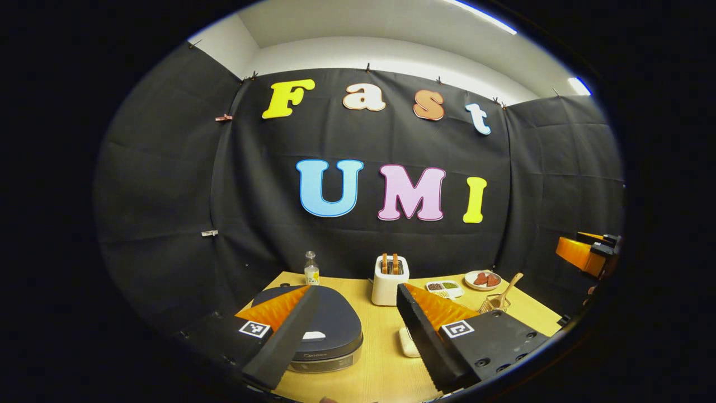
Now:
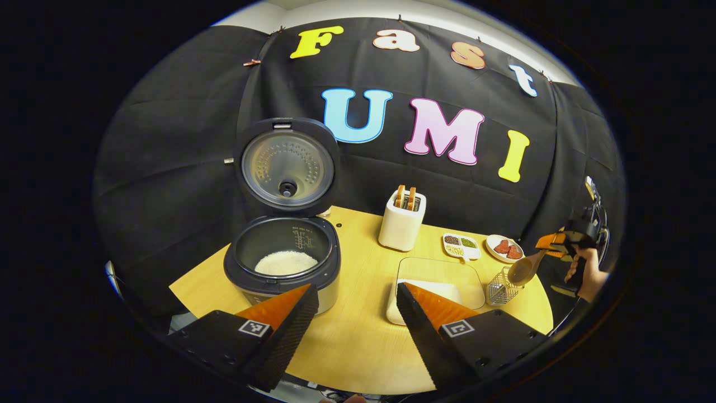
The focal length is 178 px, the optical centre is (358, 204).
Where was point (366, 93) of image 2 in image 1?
[338, 164]
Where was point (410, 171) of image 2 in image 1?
[385, 236]
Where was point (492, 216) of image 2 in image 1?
[464, 256]
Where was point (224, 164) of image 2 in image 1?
[202, 237]
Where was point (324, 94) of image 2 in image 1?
[299, 165]
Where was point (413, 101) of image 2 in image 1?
[382, 168]
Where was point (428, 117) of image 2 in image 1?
[397, 183]
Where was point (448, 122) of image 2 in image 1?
[414, 184]
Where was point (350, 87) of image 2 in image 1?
[323, 157]
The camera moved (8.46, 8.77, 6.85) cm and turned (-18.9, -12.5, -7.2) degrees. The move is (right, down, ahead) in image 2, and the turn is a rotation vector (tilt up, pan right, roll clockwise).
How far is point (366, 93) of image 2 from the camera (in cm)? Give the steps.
In image 1: (338, 164)
Lens distortion: too large to triangulate
Depth ≈ 66.8 cm
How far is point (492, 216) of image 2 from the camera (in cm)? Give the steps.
In image 1: (464, 256)
Lens distortion: too large to triangulate
Depth ≈ 73.4 cm
